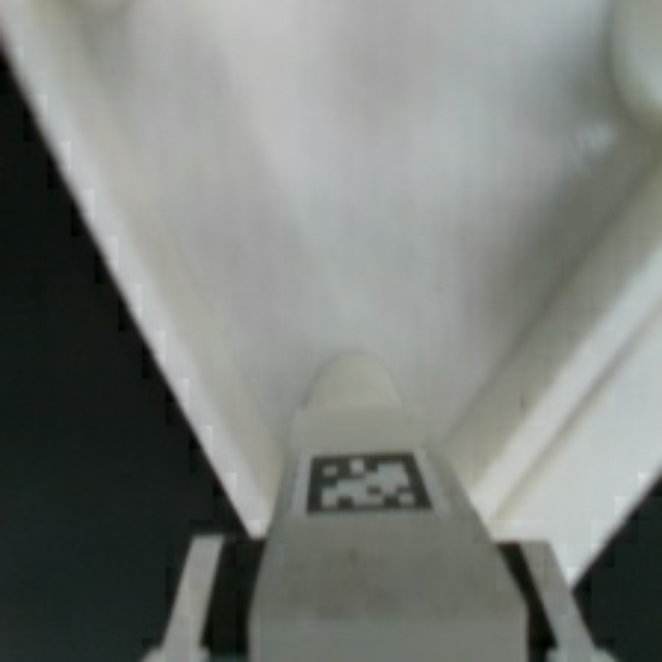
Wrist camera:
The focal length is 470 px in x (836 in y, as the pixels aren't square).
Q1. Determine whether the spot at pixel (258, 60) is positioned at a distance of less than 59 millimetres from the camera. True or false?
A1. false

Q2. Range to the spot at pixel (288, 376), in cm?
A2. Maybe 14.7 centimetres.

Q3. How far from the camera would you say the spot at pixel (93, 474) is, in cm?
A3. Roughly 15.1 centimetres from the viewpoint.

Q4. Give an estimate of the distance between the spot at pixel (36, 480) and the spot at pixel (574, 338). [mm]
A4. My estimate is 165 millimetres.

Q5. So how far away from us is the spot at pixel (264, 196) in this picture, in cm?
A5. It's 14.1 centimetres away.

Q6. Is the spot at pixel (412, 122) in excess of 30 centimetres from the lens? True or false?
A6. false

